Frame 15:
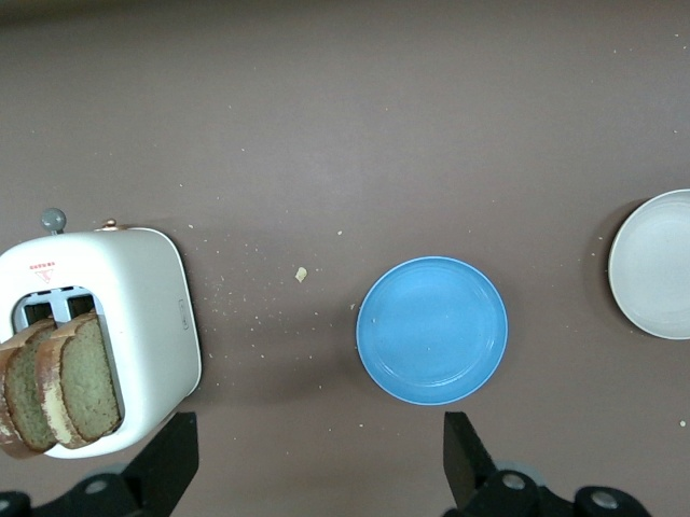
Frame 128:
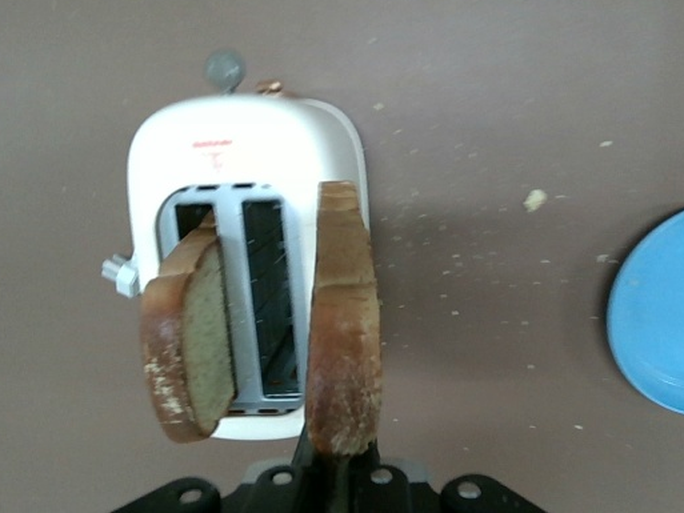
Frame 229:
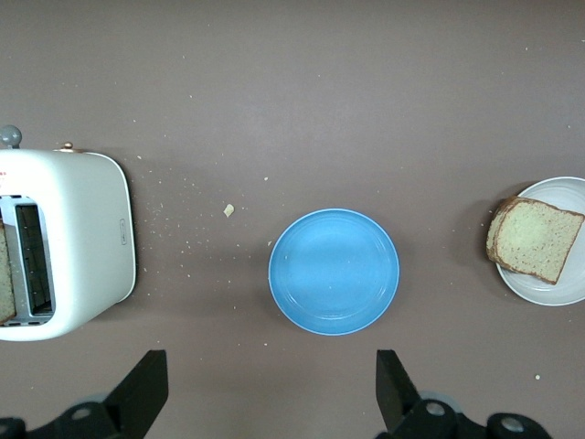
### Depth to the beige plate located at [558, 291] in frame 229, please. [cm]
Maybe 55.2 cm.

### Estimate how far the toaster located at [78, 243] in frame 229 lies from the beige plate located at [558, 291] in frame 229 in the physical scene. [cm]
About 68.5 cm apart.

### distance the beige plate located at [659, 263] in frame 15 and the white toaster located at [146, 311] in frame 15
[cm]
approx 62.7 cm

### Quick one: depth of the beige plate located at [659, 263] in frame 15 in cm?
The beige plate located at [659, 263] in frame 15 sits about 54.2 cm away.

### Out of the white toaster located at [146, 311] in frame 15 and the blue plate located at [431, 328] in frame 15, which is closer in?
The white toaster is nearer.

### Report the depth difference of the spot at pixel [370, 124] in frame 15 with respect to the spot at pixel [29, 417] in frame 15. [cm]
The spot at pixel [370, 124] in frame 15 sits 19.1 cm further back.

